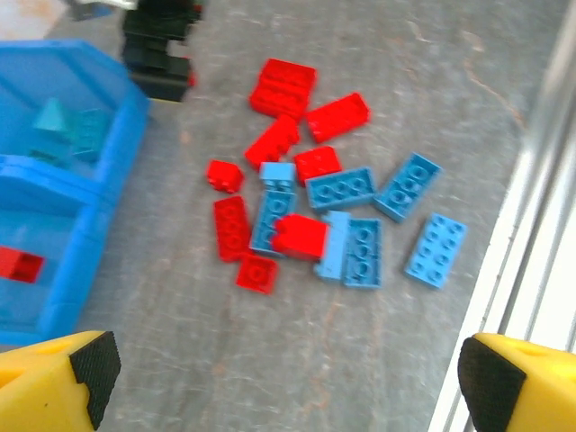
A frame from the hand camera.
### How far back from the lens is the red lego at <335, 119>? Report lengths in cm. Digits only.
38.2

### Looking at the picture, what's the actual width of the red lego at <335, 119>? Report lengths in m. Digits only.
0.036

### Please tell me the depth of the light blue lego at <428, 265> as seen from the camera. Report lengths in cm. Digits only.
31.3

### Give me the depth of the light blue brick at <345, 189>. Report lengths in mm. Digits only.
358

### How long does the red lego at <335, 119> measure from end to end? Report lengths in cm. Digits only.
6.5

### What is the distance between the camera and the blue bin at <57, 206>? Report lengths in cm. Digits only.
39.3

